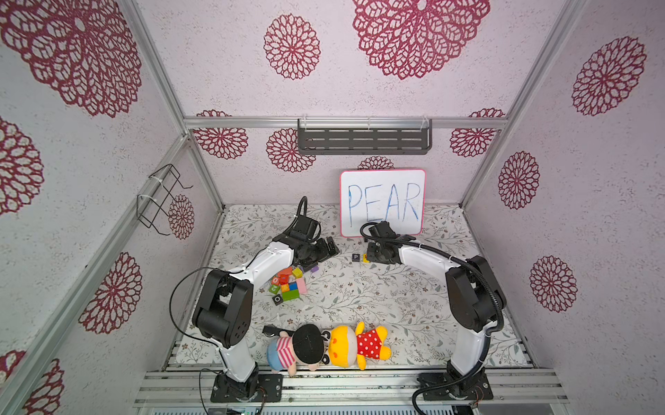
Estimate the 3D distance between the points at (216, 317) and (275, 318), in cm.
43.4
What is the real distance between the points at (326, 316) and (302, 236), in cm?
33.9
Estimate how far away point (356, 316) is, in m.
0.90
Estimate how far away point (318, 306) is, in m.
0.92
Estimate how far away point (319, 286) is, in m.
0.97
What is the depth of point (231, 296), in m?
0.48
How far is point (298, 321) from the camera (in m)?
0.89
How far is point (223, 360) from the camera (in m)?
0.57
